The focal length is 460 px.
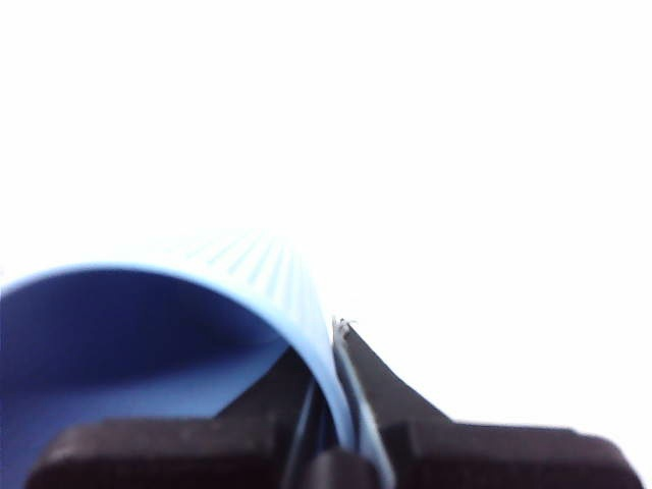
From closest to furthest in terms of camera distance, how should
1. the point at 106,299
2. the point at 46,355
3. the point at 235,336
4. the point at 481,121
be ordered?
the point at 46,355 < the point at 106,299 < the point at 235,336 < the point at 481,121

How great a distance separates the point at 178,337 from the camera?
0.200m

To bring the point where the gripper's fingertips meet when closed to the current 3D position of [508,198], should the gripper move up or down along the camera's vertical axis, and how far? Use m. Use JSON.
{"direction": "up", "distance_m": 0.054}

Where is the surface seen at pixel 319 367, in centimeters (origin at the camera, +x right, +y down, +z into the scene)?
(-0.3, 2.4, 9.0)

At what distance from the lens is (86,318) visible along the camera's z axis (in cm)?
15.5

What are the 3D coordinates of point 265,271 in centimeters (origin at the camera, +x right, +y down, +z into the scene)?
(-1.9, 0.8, 12.7)

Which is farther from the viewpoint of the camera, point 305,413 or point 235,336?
point 235,336

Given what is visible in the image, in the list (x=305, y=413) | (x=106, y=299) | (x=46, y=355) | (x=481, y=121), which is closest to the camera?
(x=305, y=413)

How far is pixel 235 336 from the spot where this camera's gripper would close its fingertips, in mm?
95

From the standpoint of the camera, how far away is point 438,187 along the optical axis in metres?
0.286

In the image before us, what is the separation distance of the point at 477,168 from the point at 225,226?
156 mm

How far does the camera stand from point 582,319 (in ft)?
0.953

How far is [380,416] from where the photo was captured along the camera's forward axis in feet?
0.265

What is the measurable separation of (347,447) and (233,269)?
4.4 cm

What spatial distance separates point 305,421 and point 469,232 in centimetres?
22.7

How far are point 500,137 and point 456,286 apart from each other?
0.316 ft

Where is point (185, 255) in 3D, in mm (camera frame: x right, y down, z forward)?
(-31, 3, 95)

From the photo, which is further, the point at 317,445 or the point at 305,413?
the point at 317,445

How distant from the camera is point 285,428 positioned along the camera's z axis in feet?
0.219

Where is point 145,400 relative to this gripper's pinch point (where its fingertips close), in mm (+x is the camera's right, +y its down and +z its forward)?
(-65, 29, 26)

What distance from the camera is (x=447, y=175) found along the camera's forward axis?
0.935 feet

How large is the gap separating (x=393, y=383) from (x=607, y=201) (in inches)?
9.97

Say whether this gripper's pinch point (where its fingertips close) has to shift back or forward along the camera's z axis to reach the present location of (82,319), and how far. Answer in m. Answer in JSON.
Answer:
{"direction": "forward", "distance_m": 0.019}

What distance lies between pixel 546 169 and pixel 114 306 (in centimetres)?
25.0

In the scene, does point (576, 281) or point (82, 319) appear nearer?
point (82, 319)

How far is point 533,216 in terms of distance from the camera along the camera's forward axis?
28.6cm

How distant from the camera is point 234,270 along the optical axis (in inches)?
3.93
